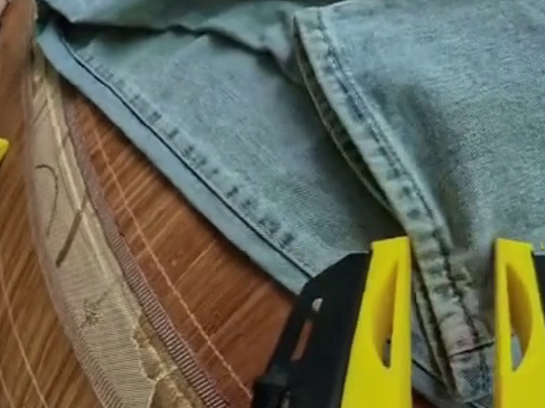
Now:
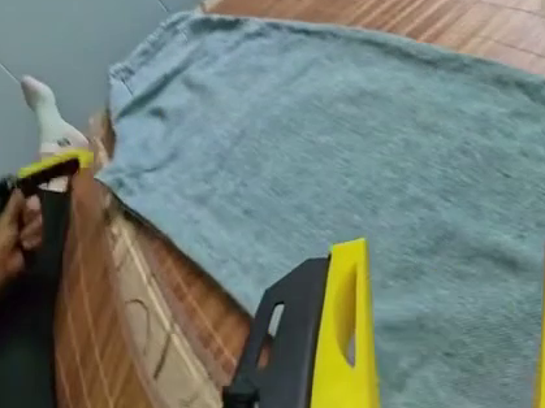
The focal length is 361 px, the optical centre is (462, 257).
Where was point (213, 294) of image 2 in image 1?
[142, 170]
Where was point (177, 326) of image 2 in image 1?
[90, 204]
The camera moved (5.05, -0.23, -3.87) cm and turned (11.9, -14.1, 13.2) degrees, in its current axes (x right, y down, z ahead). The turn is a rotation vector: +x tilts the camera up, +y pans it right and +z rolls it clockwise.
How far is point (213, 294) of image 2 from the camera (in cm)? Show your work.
Match in image 1: (142, 170)
Lens distortion: too large to triangulate
Depth by eye ≈ 29.6 cm
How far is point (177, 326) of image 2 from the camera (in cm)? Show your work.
Match in image 1: (90, 204)
Lens distortion: too large to triangulate
Depth by eye ≈ 29.2 cm
